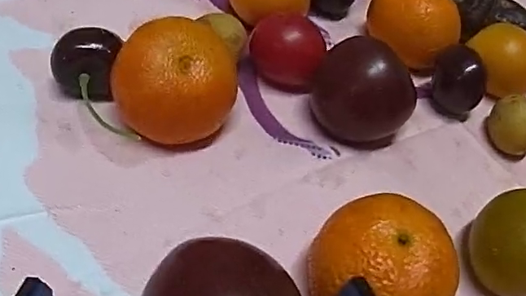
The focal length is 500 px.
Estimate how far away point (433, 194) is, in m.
0.17
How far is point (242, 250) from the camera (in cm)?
11.8
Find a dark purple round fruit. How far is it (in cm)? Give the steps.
Pixel: (365, 97)
Opposite edges: (325, 57), (398, 130)
Apparent span = √((398 − 325)² + (130 − 57)²) = 103 px
Physical span ≈ 3.7 cm
Depth = focal length × physical span / apparent span = 500 × 3.7 / 103 = 18.0 cm
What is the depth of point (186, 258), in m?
0.12
